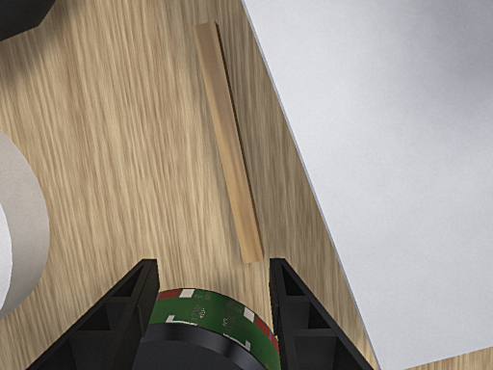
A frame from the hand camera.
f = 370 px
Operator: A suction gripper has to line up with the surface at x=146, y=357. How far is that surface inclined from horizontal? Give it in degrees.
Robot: 0
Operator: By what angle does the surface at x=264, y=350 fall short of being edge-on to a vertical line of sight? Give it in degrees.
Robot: 0
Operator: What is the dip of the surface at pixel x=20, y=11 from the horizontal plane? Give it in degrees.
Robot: 82
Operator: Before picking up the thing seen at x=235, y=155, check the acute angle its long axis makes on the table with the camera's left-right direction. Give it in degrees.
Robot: 79
